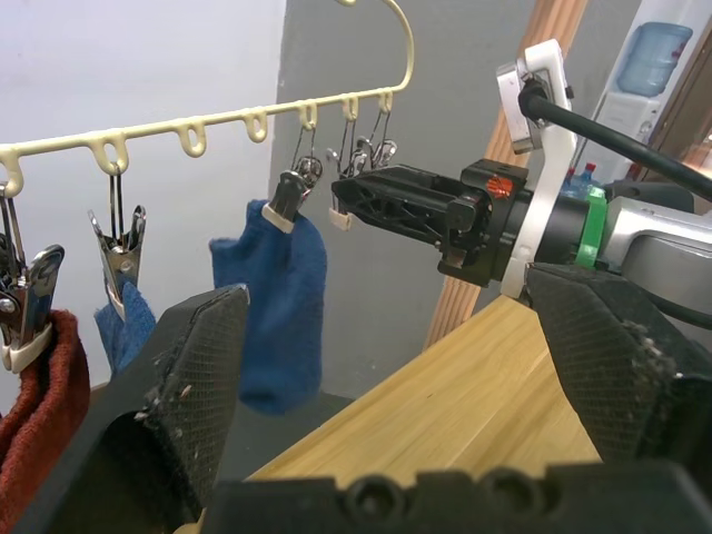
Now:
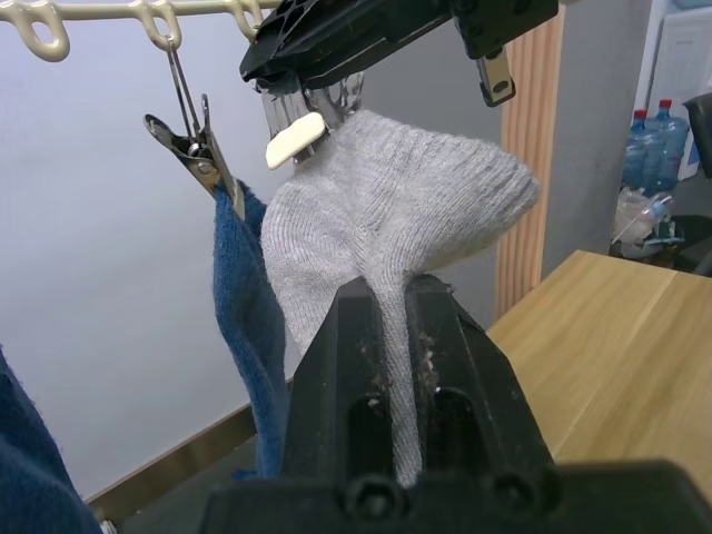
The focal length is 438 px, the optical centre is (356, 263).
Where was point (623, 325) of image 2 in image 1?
[525, 361]
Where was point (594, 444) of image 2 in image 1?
[492, 444]
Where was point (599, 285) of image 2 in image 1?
[514, 326]
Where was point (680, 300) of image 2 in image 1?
hidden
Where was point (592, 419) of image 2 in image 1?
[493, 427]
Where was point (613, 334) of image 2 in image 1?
[517, 367]
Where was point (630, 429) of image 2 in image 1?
[516, 438]
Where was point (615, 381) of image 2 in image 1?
[513, 402]
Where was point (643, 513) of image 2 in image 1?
on the gripper
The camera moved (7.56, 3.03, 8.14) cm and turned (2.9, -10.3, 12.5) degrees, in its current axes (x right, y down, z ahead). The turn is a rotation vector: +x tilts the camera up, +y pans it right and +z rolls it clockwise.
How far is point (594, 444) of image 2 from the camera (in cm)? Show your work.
In image 1: (492, 444)
Lens distortion: small
Without the rotation = (492, 444) rotated by (-2.9, 10.3, -12.5) degrees = (632, 441)
Parallax in x = 632 − 594 = 38 px
Pixels from centre = 632 − 356 = 276 px
Depth = (focal length × move right − pixels from centre × move ahead) ÷ parallax = (438 × 7.56 − 276 × 8.14) ÷ 38 = (3311.28 − 2246.64) ÷ 38 = 1064.64 ÷ 38 = 28.0 cm
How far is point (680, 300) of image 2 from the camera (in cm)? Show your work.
In image 1: hidden, so can't triangulate
Depth ≈ 41.4 cm
